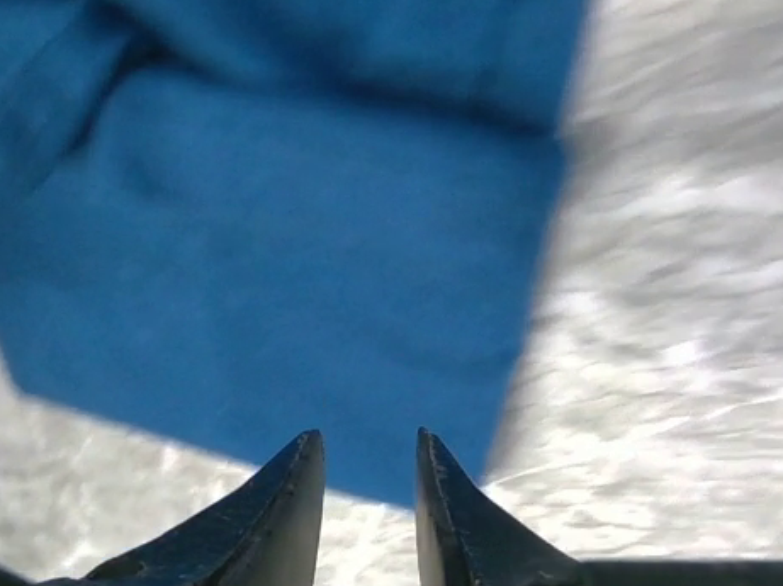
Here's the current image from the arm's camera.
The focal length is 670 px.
tcp to the navy cloth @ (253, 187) along the approach axis, how far
In centimetres, please.
~7.9 cm.
Is the navy cloth found on the right side of the jaws from the camera's view? Reply YES or NO.
NO.
